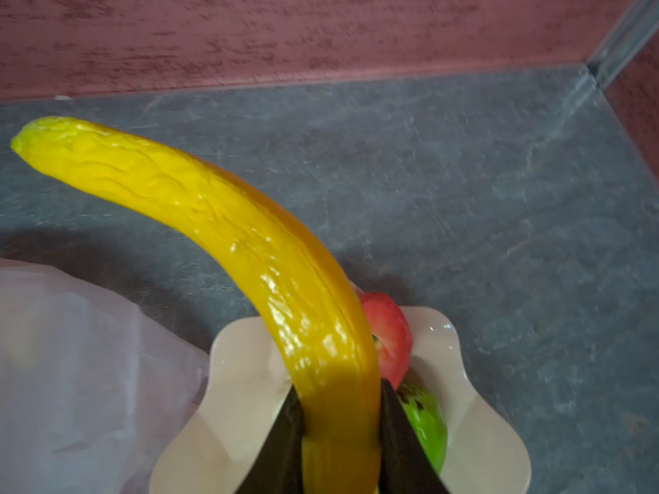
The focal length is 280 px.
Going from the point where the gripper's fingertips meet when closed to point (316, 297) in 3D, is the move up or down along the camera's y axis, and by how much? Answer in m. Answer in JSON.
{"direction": "up", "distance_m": 0.035}

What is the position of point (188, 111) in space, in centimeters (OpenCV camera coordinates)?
(-21.2, -19.3, 42.1)

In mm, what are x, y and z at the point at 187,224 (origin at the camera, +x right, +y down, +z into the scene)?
(-44, -7, 87)

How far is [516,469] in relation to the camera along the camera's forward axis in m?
0.187

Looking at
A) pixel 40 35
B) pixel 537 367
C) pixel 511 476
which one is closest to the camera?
pixel 511 476

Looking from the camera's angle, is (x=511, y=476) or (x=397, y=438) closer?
(x=397, y=438)

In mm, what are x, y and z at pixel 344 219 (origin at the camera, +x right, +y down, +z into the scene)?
(18, -32, 338)

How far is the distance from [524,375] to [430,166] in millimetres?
243

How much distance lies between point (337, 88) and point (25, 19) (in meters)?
0.424

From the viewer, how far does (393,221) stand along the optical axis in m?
0.334

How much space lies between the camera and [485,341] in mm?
278

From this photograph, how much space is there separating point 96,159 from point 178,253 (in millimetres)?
259

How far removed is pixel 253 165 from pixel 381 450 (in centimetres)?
35.7

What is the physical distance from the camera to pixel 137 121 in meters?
0.418

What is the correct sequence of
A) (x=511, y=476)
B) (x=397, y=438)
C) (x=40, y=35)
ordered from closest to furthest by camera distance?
1. (x=397, y=438)
2. (x=511, y=476)
3. (x=40, y=35)

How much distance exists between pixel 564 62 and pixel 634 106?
12.1 cm

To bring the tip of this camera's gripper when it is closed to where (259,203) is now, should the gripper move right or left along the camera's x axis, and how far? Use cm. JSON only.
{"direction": "left", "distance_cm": 2.3}

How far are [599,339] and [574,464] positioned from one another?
113 millimetres

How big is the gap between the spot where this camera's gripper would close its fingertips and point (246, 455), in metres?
0.193

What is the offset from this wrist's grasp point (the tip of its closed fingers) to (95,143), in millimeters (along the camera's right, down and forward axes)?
(-82, -82, 1)

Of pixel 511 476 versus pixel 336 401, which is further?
pixel 511 476

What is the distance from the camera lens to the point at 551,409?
0.833 feet

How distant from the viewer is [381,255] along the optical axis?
1.044 ft

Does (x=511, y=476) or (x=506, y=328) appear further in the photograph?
(x=506, y=328)

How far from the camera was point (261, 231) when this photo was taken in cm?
8.1

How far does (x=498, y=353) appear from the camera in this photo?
274 millimetres

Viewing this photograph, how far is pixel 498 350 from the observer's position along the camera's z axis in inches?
10.82
